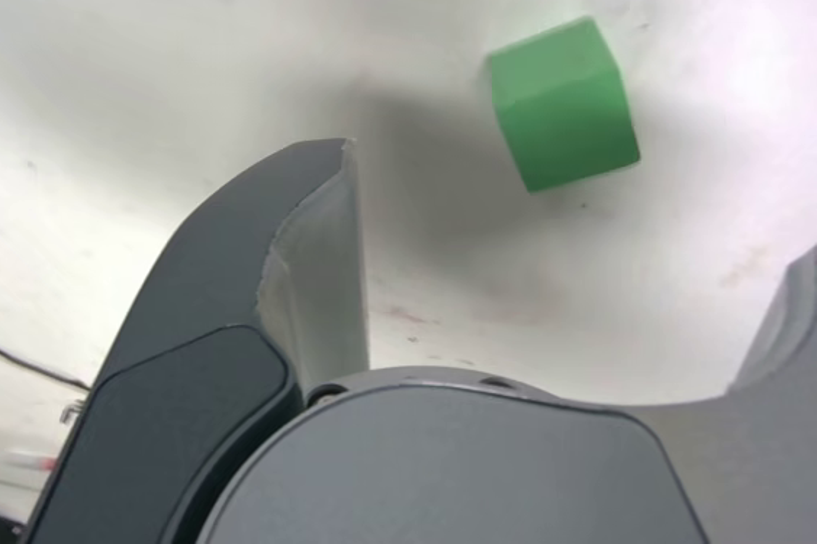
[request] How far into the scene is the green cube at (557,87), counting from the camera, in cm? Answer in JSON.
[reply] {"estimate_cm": 17.8}
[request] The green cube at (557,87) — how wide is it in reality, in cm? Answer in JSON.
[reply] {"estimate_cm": 3.8}
